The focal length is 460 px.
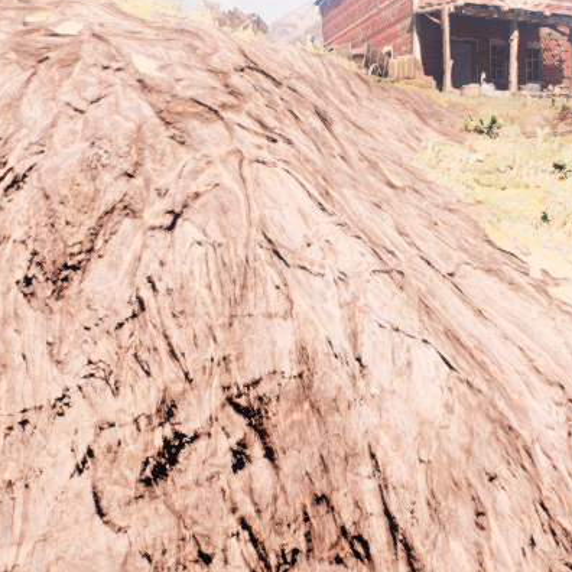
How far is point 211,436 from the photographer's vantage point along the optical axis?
238cm

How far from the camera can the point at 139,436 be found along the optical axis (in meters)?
2.37

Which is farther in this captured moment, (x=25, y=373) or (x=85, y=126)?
(x=85, y=126)

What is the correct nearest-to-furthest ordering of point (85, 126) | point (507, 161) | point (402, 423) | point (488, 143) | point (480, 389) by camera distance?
point (402, 423) < point (480, 389) < point (85, 126) < point (507, 161) < point (488, 143)

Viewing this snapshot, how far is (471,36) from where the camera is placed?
17.2 m

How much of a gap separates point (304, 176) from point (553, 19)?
1836 centimetres

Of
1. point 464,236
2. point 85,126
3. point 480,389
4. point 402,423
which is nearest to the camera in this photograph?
point 402,423

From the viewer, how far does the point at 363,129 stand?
6.78 meters

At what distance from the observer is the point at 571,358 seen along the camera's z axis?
128 inches

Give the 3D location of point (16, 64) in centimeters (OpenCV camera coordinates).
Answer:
(-199, -165, 346)

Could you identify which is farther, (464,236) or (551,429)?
(464,236)

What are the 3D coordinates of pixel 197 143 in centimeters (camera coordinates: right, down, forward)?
(-57, -94, 300)

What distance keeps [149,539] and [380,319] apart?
5.30 feet

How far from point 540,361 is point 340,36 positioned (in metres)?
22.3

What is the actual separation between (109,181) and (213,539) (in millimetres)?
2051

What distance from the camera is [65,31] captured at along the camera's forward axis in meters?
3.96

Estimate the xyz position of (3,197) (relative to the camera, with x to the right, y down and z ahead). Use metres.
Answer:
(-1.72, -0.55, 2.90)

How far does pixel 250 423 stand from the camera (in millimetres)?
2389

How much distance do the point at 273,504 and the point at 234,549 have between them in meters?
0.26

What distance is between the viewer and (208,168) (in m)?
2.89

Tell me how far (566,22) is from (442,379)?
19.6 meters

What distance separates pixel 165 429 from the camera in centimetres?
238

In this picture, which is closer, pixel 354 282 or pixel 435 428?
pixel 435 428
